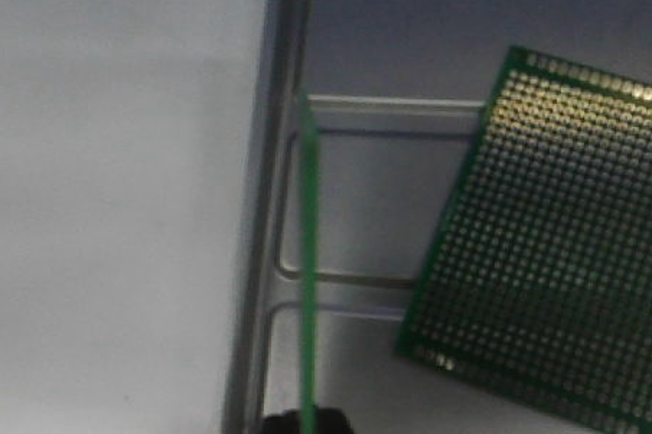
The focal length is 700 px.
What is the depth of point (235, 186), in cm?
18.0
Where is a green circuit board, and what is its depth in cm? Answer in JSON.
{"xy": [566, 279], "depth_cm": 16.3}
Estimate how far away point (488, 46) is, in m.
0.176
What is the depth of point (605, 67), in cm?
17.1
